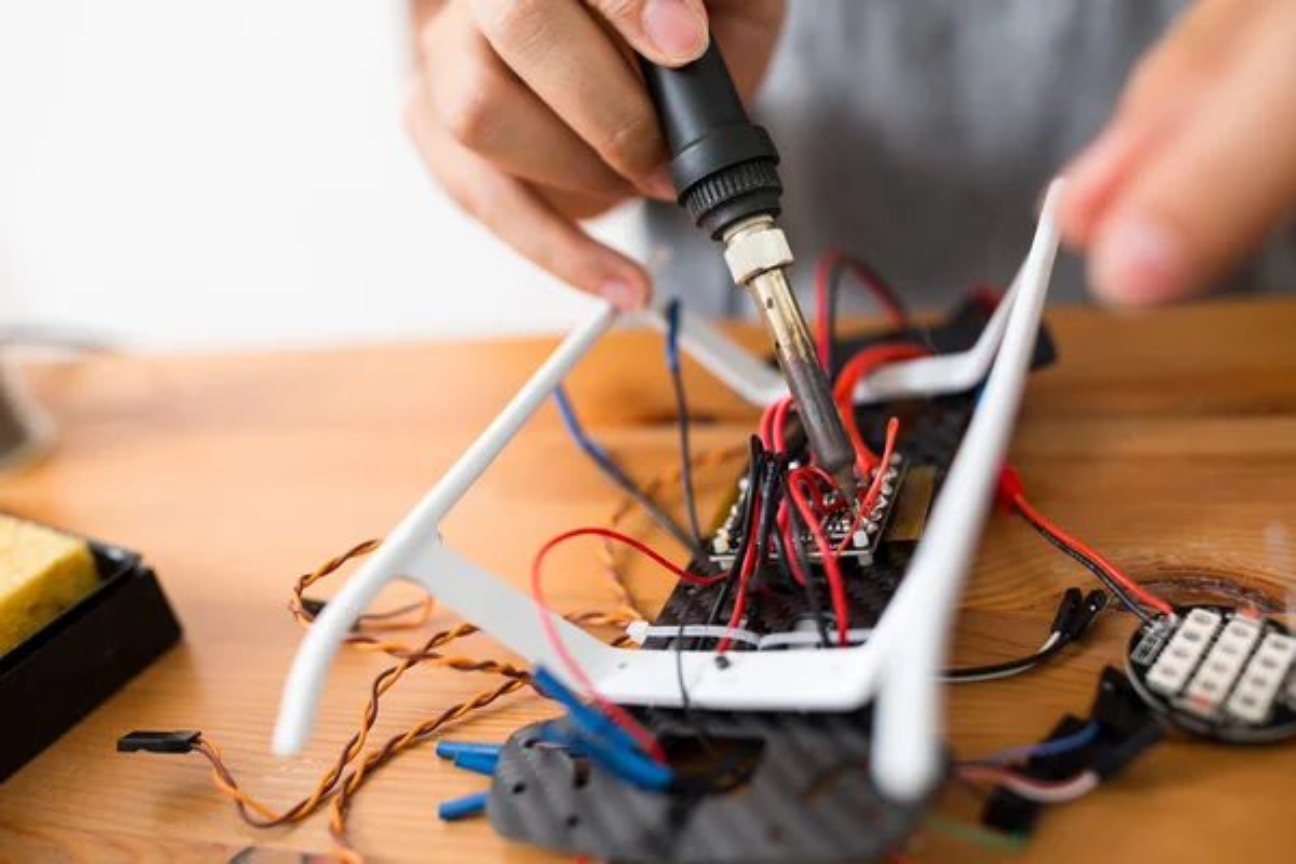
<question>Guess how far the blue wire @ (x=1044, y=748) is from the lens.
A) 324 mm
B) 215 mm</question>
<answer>A) 324 mm</answer>
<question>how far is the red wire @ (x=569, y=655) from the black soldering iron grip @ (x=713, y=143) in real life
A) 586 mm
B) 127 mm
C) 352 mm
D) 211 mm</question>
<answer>B) 127 mm</answer>
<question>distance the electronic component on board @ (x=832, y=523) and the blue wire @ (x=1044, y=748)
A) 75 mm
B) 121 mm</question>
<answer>A) 75 mm</answer>
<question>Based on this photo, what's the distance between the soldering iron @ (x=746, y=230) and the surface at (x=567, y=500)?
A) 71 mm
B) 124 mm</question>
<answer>B) 124 mm</answer>
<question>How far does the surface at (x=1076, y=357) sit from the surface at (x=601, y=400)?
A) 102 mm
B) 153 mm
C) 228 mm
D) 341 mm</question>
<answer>B) 153 mm</answer>
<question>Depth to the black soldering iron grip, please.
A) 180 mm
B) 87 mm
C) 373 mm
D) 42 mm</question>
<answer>C) 373 mm</answer>
